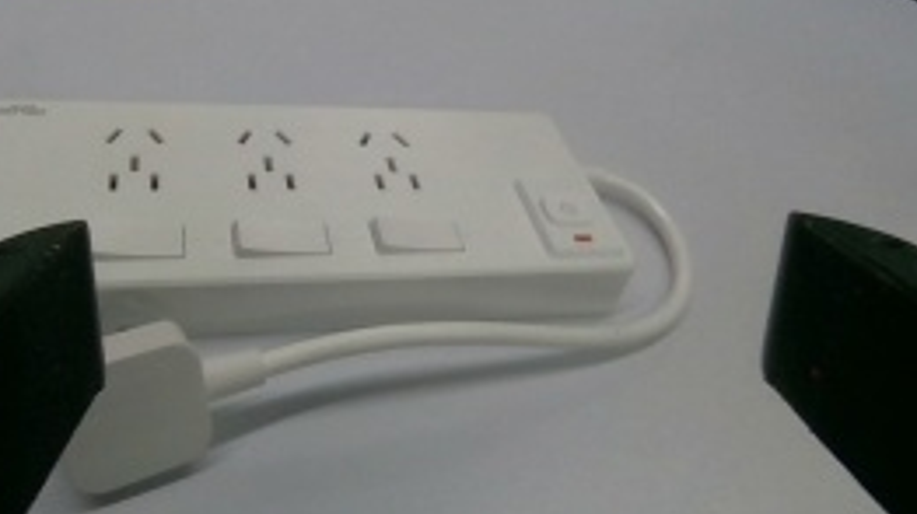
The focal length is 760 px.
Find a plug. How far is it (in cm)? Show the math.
Pixel: (145, 428)
Opposite edges: (113, 337), (148, 476)
Apparent span = sqrt((148 - 113)**2 + (476 - 337)**2) = 143 px
Real span ~ 3.7 cm
Depth = focal length * real span / apparent span = 760 * 3.7 / 143 = 19.7 cm
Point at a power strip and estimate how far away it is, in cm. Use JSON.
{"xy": [288, 218], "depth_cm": 24.2}
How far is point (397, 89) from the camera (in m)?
0.353
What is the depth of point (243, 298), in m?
0.225
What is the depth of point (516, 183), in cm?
27.5
